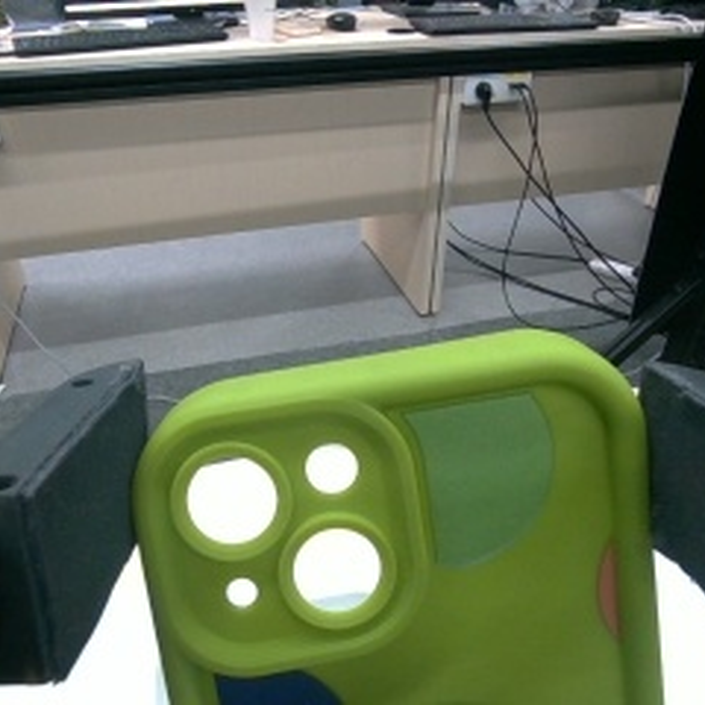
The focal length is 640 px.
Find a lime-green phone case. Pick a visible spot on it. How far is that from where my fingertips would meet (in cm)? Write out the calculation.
Where the fingertips would meet: at (390, 395), depth ≈ 11.4 cm
Lime-green phone case: at (483, 492), depth ≈ 9.0 cm
Ahead = object depth - fingertip depth = 9.0 - 11.4 = -2.4 cm
Right of the fingertips ≈ 1.1 cm
Down from the fingertips ≈ 1.2 cm
Total distance = √(ahead² + right² + down²) = √((-2.4)² + 1.1² + 1.2²) = 2.9 cm
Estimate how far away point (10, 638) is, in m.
0.068
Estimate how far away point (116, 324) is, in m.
1.837
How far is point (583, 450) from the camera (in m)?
0.090
